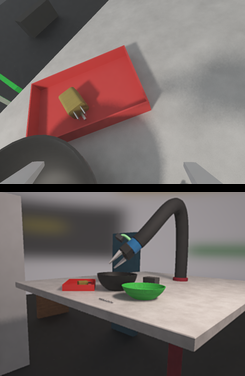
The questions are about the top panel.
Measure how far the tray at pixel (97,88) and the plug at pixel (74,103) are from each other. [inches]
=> 2.2
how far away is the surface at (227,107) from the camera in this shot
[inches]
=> 8.3
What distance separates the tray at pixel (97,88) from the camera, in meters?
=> 0.285
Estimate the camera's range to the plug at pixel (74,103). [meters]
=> 0.245
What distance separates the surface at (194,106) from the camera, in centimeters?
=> 22.4
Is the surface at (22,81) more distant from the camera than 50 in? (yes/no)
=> yes
